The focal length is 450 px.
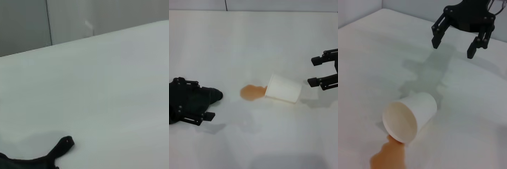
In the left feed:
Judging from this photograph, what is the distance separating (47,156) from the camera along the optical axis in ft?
1.658

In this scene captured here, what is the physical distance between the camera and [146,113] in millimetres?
582

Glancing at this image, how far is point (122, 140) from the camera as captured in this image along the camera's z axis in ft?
1.758

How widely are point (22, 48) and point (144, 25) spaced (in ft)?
3.796

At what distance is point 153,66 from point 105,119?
0.154m

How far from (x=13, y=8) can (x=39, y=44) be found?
0.655 ft

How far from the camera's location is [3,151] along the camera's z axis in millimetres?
529

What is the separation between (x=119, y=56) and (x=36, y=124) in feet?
0.697

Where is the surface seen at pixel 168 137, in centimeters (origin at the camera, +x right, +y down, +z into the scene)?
(9.7, 6.2, 53.6)

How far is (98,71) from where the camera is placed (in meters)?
0.687

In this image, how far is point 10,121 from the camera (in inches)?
22.87

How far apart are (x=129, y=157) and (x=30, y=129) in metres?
0.133

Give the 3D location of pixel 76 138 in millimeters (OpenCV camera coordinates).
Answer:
(-9, 65, 543)

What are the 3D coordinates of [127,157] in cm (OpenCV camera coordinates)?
(4.7, 8.2, 50.8)

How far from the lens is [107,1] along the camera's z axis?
1.421 meters

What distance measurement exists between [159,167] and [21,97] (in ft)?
0.754

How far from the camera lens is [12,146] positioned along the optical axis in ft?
1.761

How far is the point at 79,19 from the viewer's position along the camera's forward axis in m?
1.645
